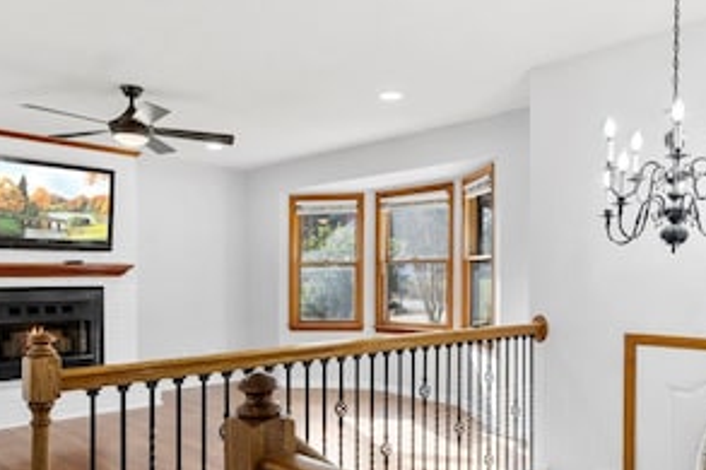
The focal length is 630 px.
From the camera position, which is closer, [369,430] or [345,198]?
[369,430]

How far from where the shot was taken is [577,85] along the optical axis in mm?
3784

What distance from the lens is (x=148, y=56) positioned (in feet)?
12.6

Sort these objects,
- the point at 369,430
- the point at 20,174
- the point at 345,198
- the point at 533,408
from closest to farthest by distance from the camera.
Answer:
1. the point at 533,408
2. the point at 369,430
3. the point at 20,174
4. the point at 345,198

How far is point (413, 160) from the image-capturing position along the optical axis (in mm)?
5893

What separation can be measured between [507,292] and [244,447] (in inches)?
162

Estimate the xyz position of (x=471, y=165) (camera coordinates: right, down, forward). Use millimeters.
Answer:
(1051, -594, 5528)

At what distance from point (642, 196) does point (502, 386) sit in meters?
1.66

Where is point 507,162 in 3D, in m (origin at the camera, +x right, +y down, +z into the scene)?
(1.25, -0.56, 5.06)

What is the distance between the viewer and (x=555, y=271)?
378cm

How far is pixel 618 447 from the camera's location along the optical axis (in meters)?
3.36

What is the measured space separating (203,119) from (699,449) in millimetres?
4252

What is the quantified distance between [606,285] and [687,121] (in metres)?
0.96

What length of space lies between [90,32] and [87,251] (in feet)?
9.88

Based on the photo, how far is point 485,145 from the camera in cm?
526

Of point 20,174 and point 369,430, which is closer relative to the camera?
point 369,430

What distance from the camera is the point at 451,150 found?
5.58 m

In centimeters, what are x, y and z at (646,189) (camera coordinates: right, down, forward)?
(163, -24, 344)

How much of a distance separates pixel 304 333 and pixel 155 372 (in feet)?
16.2

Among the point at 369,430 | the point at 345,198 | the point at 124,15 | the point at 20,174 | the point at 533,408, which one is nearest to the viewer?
the point at 124,15

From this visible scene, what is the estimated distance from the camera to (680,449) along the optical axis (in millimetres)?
3100

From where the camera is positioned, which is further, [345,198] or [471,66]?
[345,198]

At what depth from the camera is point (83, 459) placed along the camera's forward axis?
14.1 ft
